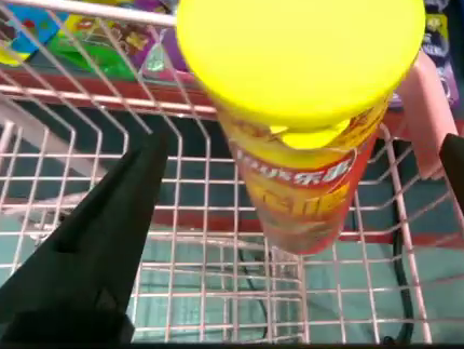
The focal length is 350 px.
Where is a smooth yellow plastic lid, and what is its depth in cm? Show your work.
Location: (300, 29)
Endpoints: (179, 44), (419, 44)
Apparent size = 419 - 179 = 240 px
Physical size ≈ 6.6 cm
Depth = focal length * physical size / apparent size = 350 * 6.6 / 240 = 9.6 cm
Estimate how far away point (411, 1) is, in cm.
9.9
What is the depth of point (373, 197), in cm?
90.0
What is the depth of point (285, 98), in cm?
9.2
